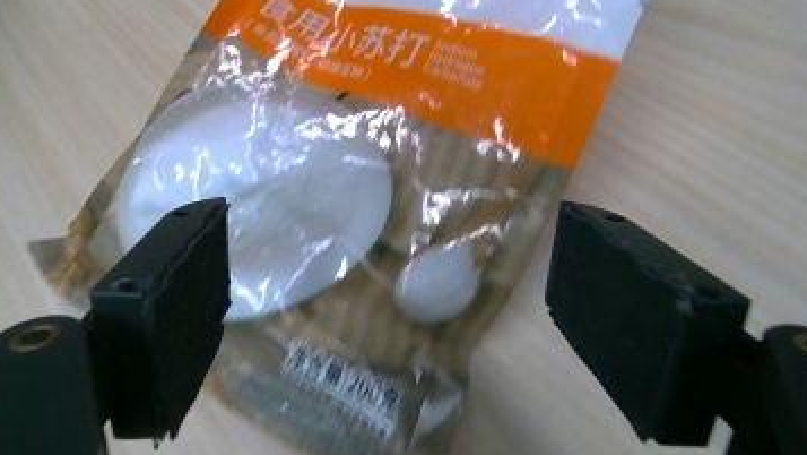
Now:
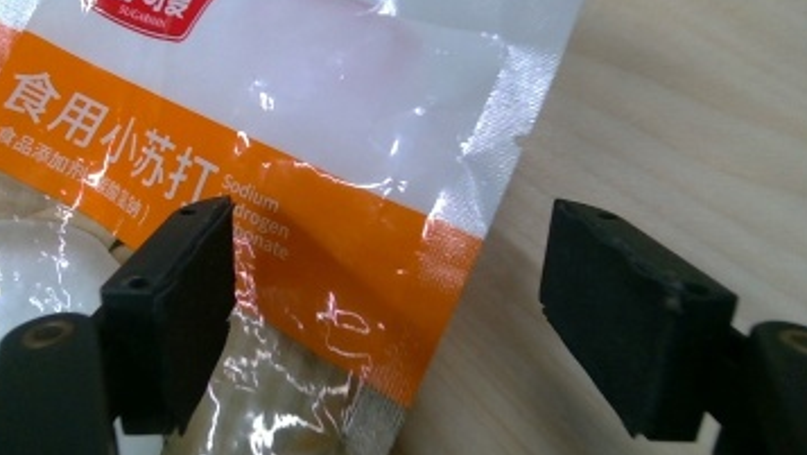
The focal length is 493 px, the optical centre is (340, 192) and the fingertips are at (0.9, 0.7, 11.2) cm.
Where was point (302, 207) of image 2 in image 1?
[495, 52]
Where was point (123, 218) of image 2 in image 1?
[346, 80]
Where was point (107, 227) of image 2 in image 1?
[331, 88]
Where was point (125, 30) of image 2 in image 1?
out of view
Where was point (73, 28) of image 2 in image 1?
out of view
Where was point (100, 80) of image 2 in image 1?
[323, 3]
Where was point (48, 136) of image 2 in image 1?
[288, 33]
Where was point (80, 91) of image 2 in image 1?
[309, 9]
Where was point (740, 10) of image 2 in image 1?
out of view
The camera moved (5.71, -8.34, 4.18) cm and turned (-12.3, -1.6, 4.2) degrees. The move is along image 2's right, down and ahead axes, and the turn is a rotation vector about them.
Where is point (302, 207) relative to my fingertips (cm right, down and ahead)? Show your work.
Same point in image 1: (495, 52)
Lens distortion: small
Without the rotation = (495, 52) rotated by (12.3, 1.6, -4.2) degrees = (510, -87)
Shift in y = -87 - 207 = -294 px
Pixels from centre = -87 - 192 = -279 px
Depth = (focal length * move down - pixels from centre * move ahead) / shift = (493 * (-8.34) - (-279) * 4.18) / (-294) = (-4111.62 - (-1166.22)) / (-294) = -2945.4 / (-294) = 10.0 cm
Right of the camera = (x - centre x) * depth / focal length = (302 - 340) * 10.0 / 493 = -0.8 cm
Down from the camera = (y - centre y) * depth / focal length = (207 - 192) * 10.0 / 493 = 0.3 cm
From the fingertips = (right, down, depth) - fingertips = (-0.8, 0.3, 10.0) - (0.9, 0.7, 11.2) = (-1.7, -0.4, -1.2) cm
Is that point where the fingertips would close? yes
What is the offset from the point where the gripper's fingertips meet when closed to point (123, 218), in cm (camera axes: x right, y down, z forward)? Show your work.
Same point in image 1: (346, 80)
Lens distortion: small
Without the rotation = (346, 80) rotated by (12.3, 1.6, -4.2) degrees = (348, -40)
Shift in y = -40 - 218 = -258 px
Pixels from centre = -40 - 192 = -232 px
Depth = (focal length * move down - pixels from centre * move ahead) / shift = (493 * (-8.34) - (-232) * 4.18) / (-258) = (-4111.62 - (-969.76)) / (-258) = -3141.86 / (-258) = 12.2 cm
Right of the camera = (x - centre x) * depth / focal length = (123 - 340) * 12.2 / 493 = -5.4 cm
Down from the camera = (y - centre y) * depth / focal length = (218 - 192) * 12.2 / 493 = 0.6 cm
From the fingertips = (right, down, depth) - fingertips = (-5.4, 0.6, 12.2) - (0.9, 0.7, 11.2) = (-6.3, -0.1, 1.0) cm
Is that point where the fingertips would close? no
